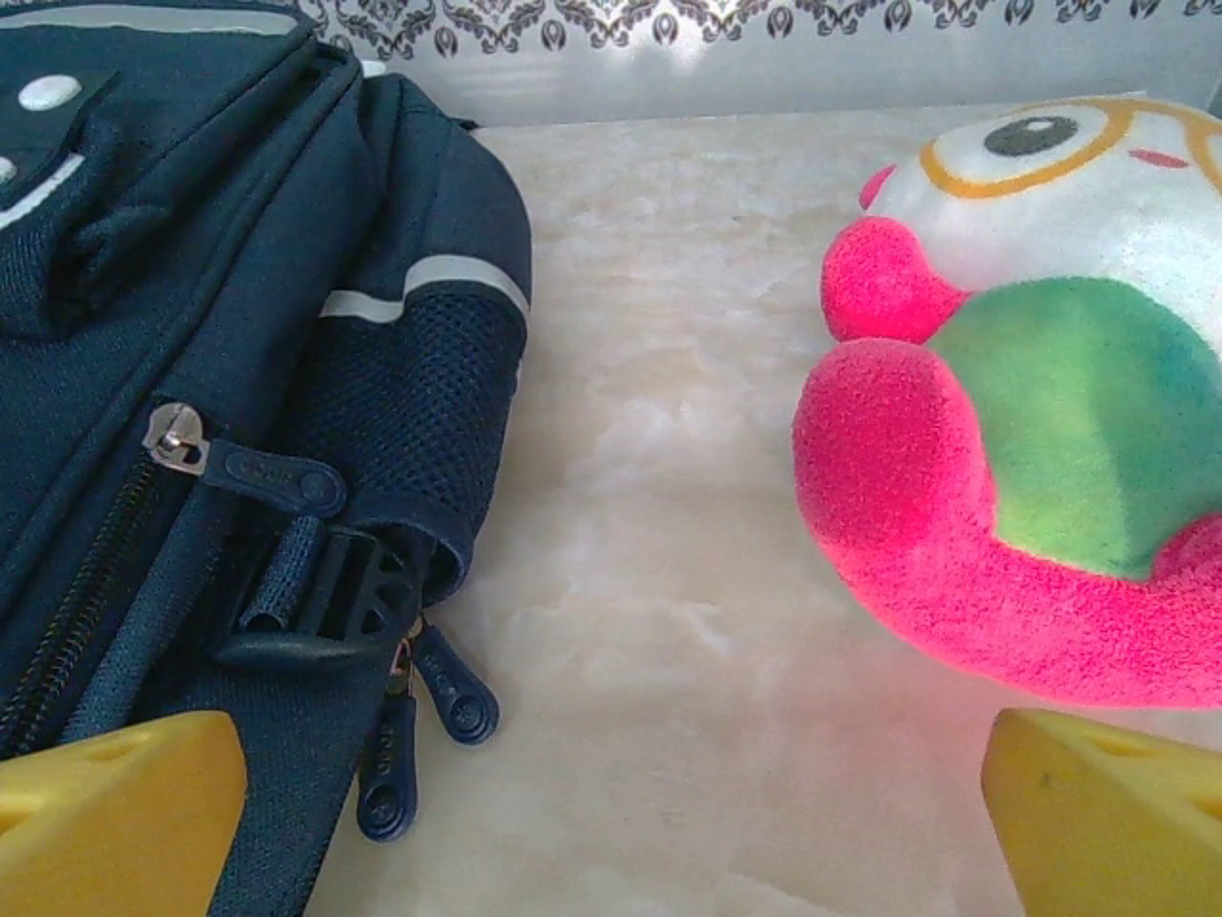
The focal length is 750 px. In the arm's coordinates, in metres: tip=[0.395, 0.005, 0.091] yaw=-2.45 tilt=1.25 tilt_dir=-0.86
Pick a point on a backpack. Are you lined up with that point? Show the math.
Backpack: at (264, 256)
Going straight down, the gripper lands: below the picture
Gap right in the picture ≈ -0.084 m
Gap up in the picture ≈ 0.127 m
Picture right, in the arm's axes = (cos(yaw), sin(yaw)) = (cos(-2.45), sin(-2.45)) = (-0.770, -0.638)
Picture up, in the arm's axes = (-sin(yaw), cos(yaw)) = (0.638, -0.770)
Move = gap right · picture right + gap up · picture up = -0.084 · (-0.770, -0.638) + 0.127 · (0.638, -0.770) = (0.146, -0.044) m
Target = tip + move = (0.395, 0.005) + (0.146, -0.044) = (0.541, -0.039) m
Distance to move = √(0.146² + (-0.044)²) = 0.152 m
Lined up (within 0.02 m)? 0.152 ≥ 0.02, so no
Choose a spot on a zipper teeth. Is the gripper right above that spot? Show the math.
Zipper teeth: at (79, 616)
Going straight down, the gripper lands: below the picture
Gap right in the picture ≈ -0.094 m
Gap up in the picture ≈ 0.034 m
Picture right, in the arm's axes = (cos(yaw), sin(yaw)) = (cos(-2.45), sin(-2.45)) = (-0.770, -0.638)
Picture up, in the arm's axes = (-sin(yaw), cos(yaw)) = (0.638, -0.770)
Move = gap right · picture right + gap up · picture up = -0.094 · (-0.770, -0.638) + 0.034 · (0.638, -0.770) = (0.094, 0.034) m
Target = tip + move = (0.395, 0.005) + (0.094, 0.034) = (0.489, 0.039) m
Distance to move = √(0.094² + 0.034²) = 0.100 m
Lined up (within 0.02 m)? 0.100 ≥ 0.02, so no
